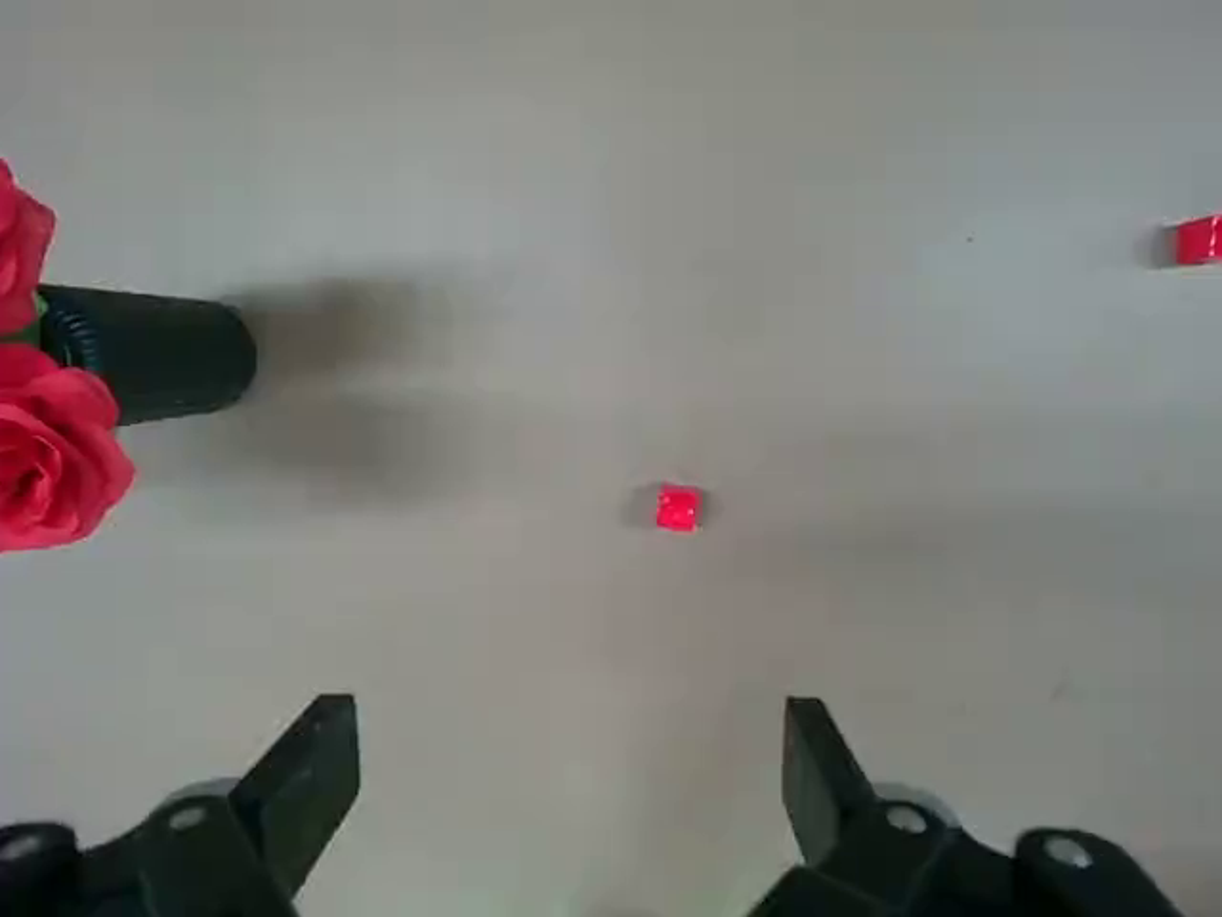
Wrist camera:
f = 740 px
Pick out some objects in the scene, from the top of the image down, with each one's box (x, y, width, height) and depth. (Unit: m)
- black vase: [38, 285, 220, 141]; 0.509 m
- red rose: [0, 344, 134, 208]; 0.379 m
- red cube: [657, 483, 46, 50]; 0.596 m

